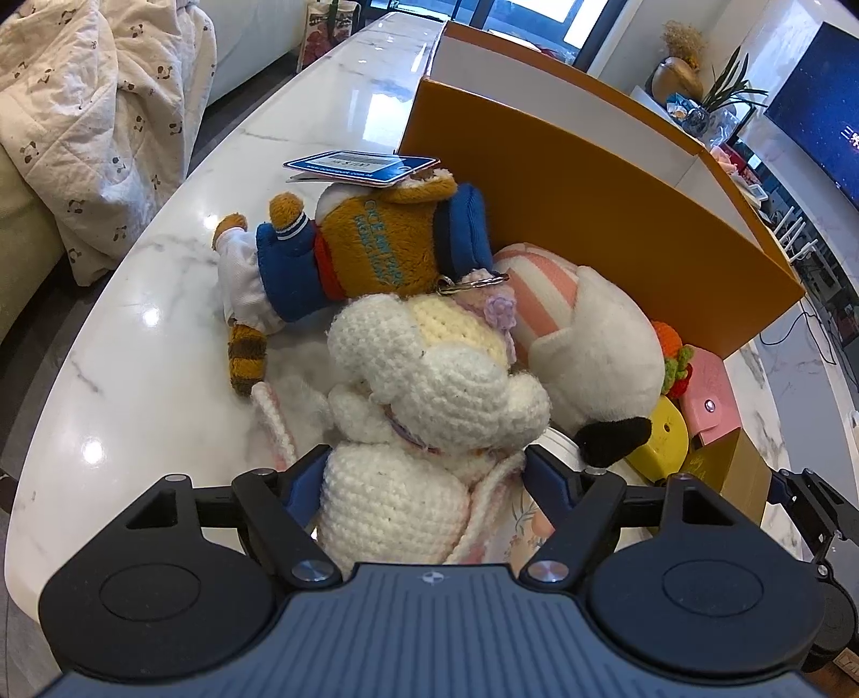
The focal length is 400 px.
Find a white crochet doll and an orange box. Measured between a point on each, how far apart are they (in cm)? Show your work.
White crochet doll: at (436, 422), depth ≈ 11.8 cm
Orange box: at (580, 173), depth ≈ 16.3 cm
Offset in the image plane ≈ 12.5 cm
Depth offset = 16.3 − 11.8 = 4.5 cm
Distance = √(offset in the image plane² + depth offset²) = √(12.5² + 4.5²) = 13.3 cm
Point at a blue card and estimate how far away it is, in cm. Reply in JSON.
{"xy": [341, 166], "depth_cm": 14.8}
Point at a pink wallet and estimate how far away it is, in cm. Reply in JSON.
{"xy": [708, 406], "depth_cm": 23.2}
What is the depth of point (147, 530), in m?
0.06
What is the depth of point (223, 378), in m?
0.17
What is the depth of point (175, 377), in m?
0.16
